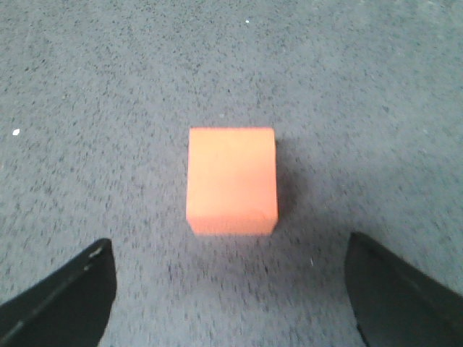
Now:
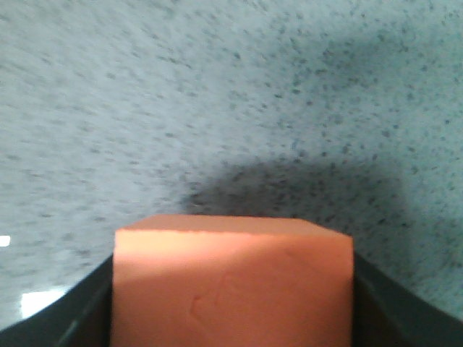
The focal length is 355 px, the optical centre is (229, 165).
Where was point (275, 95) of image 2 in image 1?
[247, 109]
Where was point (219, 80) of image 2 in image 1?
[218, 102]
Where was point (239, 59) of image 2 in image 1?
[228, 92]
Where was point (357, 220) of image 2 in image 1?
[291, 169]
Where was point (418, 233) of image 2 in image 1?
[323, 175]
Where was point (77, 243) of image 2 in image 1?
[139, 181]
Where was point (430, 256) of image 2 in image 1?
[329, 186]
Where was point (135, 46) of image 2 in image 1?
[175, 86]
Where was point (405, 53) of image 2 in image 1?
[312, 90]
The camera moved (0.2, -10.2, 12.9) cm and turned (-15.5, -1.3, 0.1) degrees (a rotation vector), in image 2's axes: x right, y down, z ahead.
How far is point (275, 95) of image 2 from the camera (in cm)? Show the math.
Same point in image 1: (247, 109)
Lens distortion: small
Without the rotation = (247, 109) rotated by (15.5, 1.3, -0.1) degrees = (257, 3)
Disparity in y = 3 - 95 = -92 px
Pixels from centre = 3 - 165 = -162 px
Depth = (focal length × move down - pixels from centre × move ahead) / disparity = (355 × (-10.2) - (-162) × 12.9) / (-92) = (-3621 - (-2089.8)) / (-92) = -1531.2 / (-92) = 16.6 cm
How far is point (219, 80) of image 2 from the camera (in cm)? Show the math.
Same point in image 1: (218, 102)
Lens distortion: small
Without the rotation = (218, 102) rotated by (15.5, 1.3, -0.1) degrees = (225, -5)
Disparity in y = -5 - 80 = -85 px
Pixels from centre = -5 - 165 = -170 px
Depth = (focal length × move down - pixels from centre × move ahead) / disparity = (355 × (-10.2) - (-170) × 12.9) / (-85) = (-3621 - (-2193)) / (-85) = -1428 / (-85) = 16.8 cm
